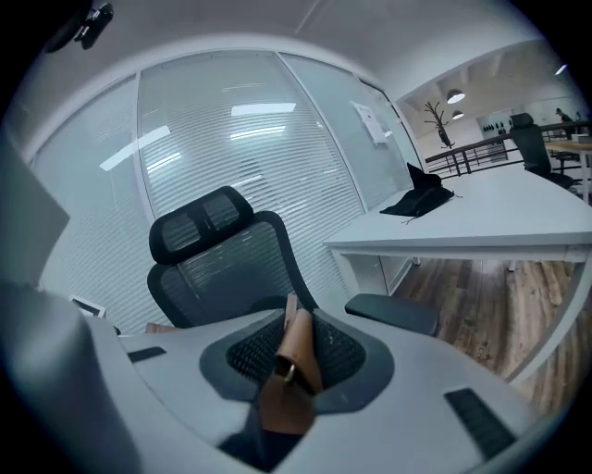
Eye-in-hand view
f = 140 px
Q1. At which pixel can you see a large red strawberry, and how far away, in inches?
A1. Not in the image

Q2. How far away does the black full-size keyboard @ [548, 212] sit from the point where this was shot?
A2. No black full-size keyboard visible

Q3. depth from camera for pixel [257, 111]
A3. 24.0 inches

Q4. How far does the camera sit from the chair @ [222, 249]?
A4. 17.6 inches

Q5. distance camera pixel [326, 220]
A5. 30.0 inches

